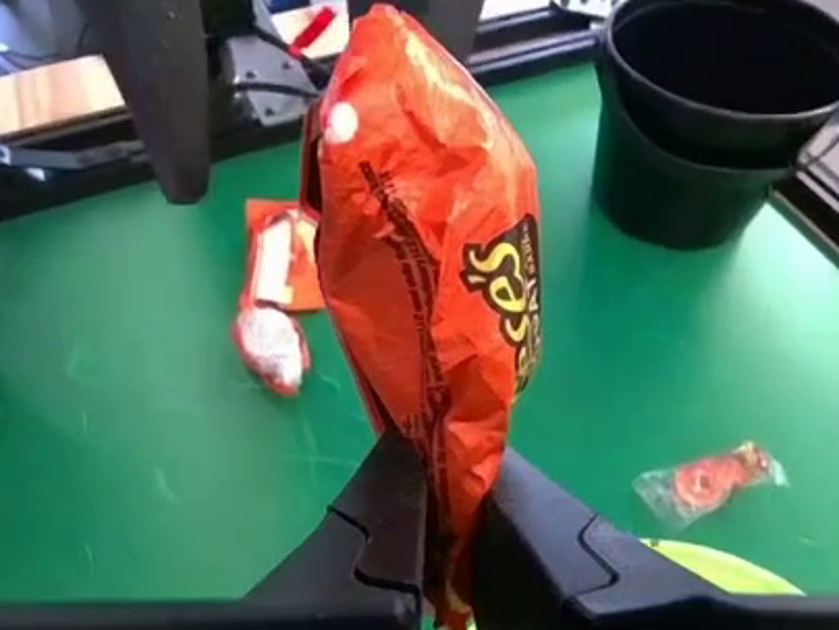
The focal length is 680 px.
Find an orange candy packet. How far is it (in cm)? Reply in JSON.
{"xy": [420, 171], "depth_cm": 8.0}
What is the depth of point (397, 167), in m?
0.08
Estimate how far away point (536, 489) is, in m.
0.08
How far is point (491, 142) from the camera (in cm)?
8.2
